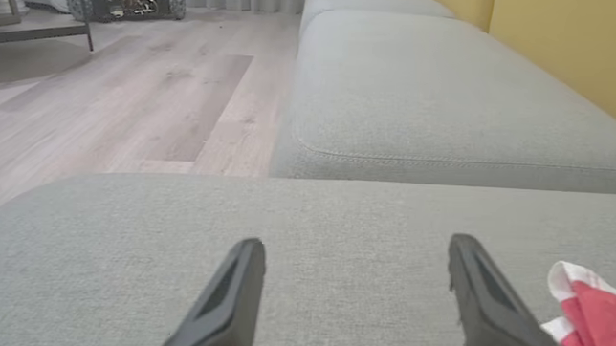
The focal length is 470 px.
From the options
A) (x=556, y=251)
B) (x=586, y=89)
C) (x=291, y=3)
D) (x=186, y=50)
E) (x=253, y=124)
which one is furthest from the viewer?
(x=291, y=3)

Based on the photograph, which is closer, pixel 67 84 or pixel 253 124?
pixel 253 124

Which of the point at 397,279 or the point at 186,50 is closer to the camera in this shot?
the point at 397,279

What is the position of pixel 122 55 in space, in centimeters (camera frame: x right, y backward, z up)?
(-84.9, -229.3, 53.9)

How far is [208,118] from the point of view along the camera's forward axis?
1.61 m

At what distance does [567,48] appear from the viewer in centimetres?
99.9

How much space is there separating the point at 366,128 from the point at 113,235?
1.207 feet

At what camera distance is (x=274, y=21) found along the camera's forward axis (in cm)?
327.6

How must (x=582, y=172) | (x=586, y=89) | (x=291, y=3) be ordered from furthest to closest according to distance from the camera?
(x=291, y=3) > (x=586, y=89) > (x=582, y=172)

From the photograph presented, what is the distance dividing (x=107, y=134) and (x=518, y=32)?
1224 millimetres

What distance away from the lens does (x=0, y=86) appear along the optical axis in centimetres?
184.1

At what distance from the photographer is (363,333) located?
25.8cm

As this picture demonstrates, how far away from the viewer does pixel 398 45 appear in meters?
1.03

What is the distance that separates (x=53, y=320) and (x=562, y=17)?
3.739ft

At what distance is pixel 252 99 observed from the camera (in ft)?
5.89

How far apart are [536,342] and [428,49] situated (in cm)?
101.1

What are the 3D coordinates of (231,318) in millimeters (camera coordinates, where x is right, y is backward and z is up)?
(-13, -81, -25)

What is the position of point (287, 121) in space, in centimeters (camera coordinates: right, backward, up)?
(-2.9, -72.4, 7.7)

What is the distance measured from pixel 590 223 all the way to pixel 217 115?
141.0cm

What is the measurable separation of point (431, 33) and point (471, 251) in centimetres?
118.8

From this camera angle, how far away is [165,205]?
40.0 cm

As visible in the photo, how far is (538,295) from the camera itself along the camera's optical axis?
11.03 inches

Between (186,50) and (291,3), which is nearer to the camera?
(186,50)
